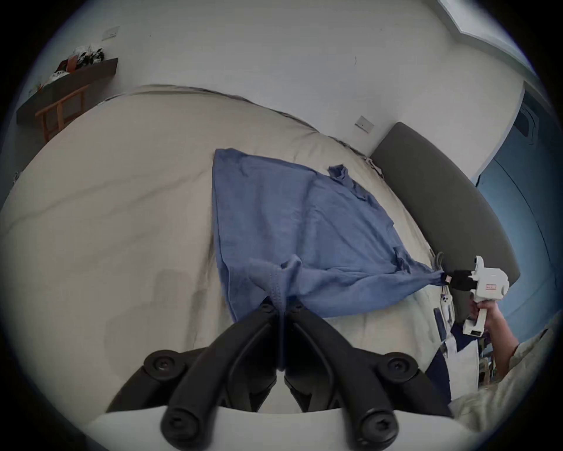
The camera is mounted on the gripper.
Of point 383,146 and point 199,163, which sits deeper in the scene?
Point 383,146.
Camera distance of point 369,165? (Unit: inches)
47.2 in.
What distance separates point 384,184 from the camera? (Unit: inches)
41.5 in.
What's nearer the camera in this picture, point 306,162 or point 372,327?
Point 372,327.
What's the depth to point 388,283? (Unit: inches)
11.4 in.
